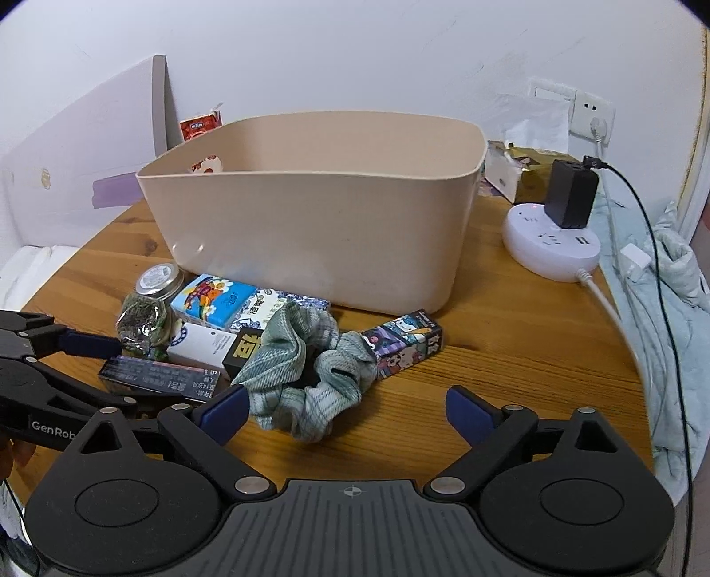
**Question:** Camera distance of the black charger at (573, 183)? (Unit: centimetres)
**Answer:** 25.2 cm

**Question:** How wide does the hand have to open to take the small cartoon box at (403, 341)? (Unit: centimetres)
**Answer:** 3.2 cm

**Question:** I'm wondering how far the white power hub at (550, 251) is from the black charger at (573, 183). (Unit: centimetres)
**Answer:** 7.6 cm

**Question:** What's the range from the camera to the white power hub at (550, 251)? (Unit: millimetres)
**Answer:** 262 mm

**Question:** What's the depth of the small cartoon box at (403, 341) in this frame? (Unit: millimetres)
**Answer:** 204 mm

